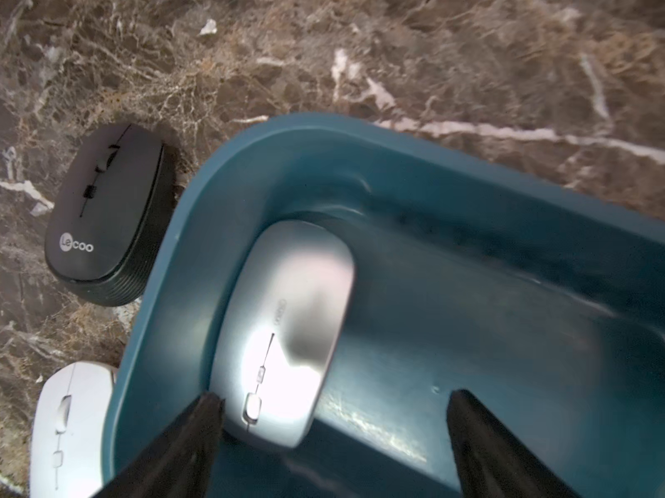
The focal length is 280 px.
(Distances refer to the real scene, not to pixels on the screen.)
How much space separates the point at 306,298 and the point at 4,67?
0.865 feet

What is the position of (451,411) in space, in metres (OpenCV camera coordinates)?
(0.040, 0.051, 0.094)

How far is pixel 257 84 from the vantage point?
167 mm

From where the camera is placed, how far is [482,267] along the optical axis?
0.467 ft

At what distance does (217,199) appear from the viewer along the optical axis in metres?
0.106

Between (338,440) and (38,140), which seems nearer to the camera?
(338,440)

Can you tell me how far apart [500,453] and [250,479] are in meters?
0.124

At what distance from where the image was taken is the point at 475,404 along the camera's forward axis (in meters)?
0.084

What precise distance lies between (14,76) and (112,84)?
78 mm

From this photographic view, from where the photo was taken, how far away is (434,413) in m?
0.143

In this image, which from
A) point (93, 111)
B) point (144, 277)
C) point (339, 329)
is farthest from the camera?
point (93, 111)

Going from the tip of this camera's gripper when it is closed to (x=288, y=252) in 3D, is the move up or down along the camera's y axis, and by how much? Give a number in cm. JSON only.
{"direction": "up", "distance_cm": 4.9}

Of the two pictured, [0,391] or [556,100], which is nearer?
[556,100]

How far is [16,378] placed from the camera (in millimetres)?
184

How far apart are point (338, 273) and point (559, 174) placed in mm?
121

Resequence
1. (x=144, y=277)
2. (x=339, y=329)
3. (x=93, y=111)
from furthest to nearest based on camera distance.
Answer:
1. (x=93, y=111)
2. (x=144, y=277)
3. (x=339, y=329)

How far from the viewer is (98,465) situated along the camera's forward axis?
143mm

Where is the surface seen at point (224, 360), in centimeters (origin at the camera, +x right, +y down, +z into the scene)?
(-5.3, 5.2, 13.7)

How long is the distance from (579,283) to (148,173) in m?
0.224

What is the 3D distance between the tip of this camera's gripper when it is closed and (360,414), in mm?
63

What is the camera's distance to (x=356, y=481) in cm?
14.6

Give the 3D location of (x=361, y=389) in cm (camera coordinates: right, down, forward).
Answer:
(1.5, 7.0, 14.8)

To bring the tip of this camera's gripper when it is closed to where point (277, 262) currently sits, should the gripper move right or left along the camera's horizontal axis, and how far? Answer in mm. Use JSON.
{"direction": "left", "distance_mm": 27}

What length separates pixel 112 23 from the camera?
0.181m

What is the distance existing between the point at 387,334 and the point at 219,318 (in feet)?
0.283

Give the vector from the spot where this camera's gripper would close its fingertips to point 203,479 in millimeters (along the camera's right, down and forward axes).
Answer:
(-39, 14, -12)
